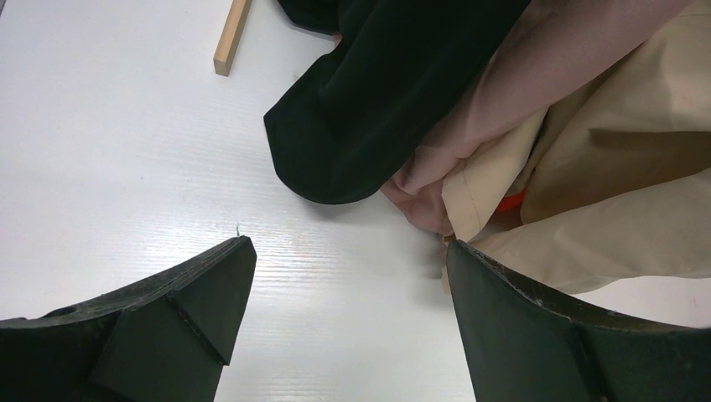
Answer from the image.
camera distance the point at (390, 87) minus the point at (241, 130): -14.4 cm
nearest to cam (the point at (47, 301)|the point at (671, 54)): the point at (671, 54)
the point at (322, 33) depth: 41.5 cm
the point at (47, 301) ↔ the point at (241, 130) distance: 21.1 cm
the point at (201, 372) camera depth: 10.2 cm
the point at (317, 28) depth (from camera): 40.7 cm
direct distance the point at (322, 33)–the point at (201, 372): 39.7 cm
